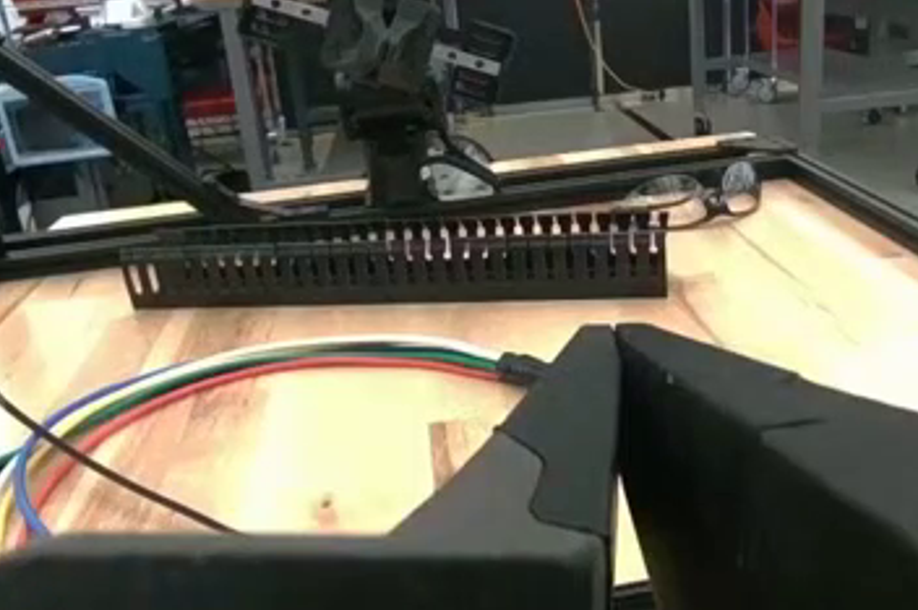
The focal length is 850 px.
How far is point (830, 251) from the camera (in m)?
0.63
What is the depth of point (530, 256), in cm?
59.1
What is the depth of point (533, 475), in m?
0.07
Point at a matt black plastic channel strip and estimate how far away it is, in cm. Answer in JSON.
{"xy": [546, 256], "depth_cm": 58.9}
